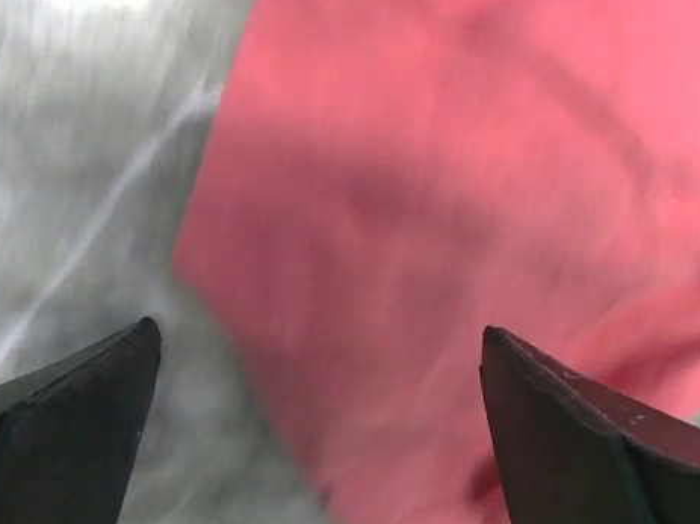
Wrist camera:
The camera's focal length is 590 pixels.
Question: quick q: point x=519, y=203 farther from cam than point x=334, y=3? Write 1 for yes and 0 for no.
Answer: 1

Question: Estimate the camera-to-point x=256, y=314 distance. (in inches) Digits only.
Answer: 6.3

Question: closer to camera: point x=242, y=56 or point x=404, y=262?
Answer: point x=242, y=56

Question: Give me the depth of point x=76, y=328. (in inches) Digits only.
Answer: 5.7

